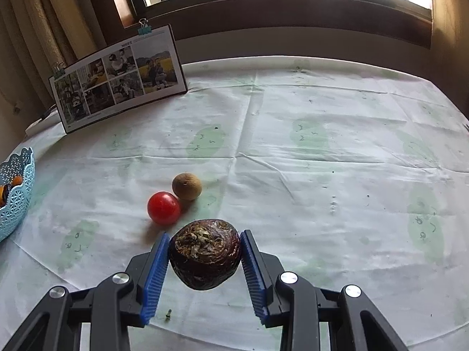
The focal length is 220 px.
Compared with the dark wrinkled fruit near (203, 251), does the small brown fruit near (187, 187) have more room between it and the photo's top edge? Answer: No.
Would the dark wrinkled fruit near (203, 251) need a longer hook than the small brown fruit near (187, 187) to pull it in to the camera? Answer: No.
